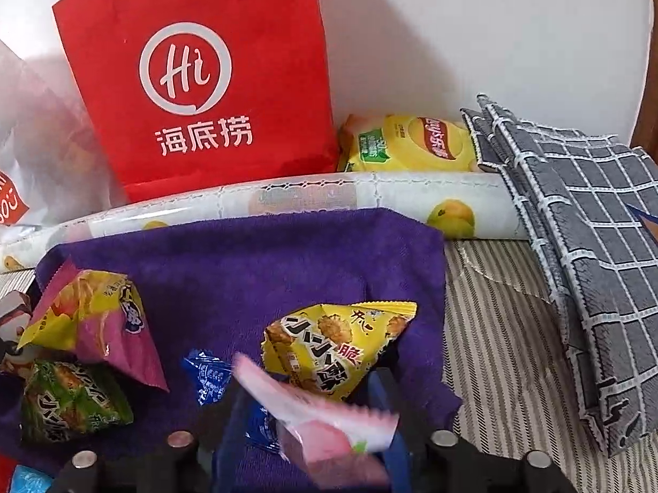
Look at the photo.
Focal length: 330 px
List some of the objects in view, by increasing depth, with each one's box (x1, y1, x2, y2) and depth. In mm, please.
blue candy wrapper: [182, 349, 281, 454], 141 mm
green snack bag: [21, 360, 133, 443], 146 mm
yellow chip bag: [262, 302, 417, 399], 151 mm
pink and yellow snack bag: [19, 259, 168, 391], 165 mm
yellow snack bag: [338, 115, 480, 172], 291 mm

